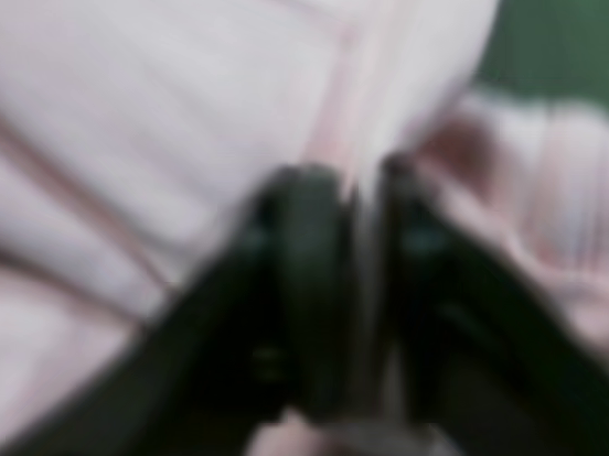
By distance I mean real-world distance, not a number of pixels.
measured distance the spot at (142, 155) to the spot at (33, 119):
2.2 cm.
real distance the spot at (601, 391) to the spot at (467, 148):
6.2 cm.
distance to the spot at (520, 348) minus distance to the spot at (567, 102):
-6.3 cm.
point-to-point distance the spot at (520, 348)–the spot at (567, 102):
8.3 cm.
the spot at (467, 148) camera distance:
11.5 cm.
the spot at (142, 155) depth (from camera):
12.2 cm.
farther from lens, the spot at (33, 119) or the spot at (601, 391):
The spot at (33, 119).
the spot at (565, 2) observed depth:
13.7 cm.
